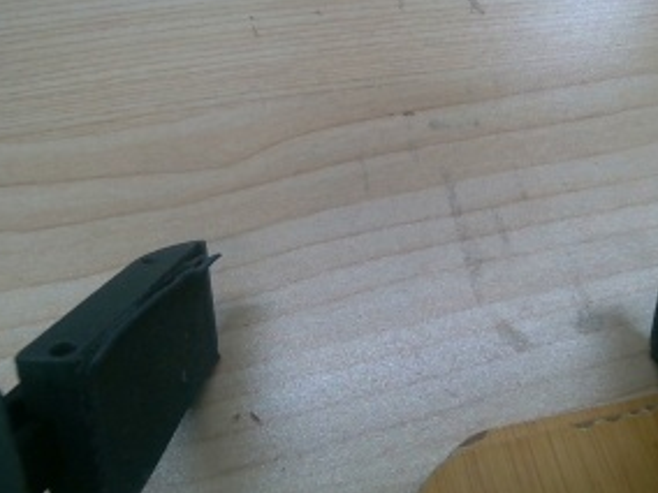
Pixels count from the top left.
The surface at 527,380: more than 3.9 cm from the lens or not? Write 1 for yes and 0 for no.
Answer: 1
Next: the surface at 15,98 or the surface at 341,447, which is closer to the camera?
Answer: Of the two, the surface at 15,98 and the surface at 341,447, the one nearest the camera is the surface at 341,447.
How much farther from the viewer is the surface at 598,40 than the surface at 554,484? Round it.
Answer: Subtracting the depth of the surface at 554,484 from that of the surface at 598,40 gives 5 cm.
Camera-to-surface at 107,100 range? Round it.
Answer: The surface at 107,100 sits 14 cm from the camera.
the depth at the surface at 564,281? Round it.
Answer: The camera sees the surface at 564,281 at a depth of 10 cm.
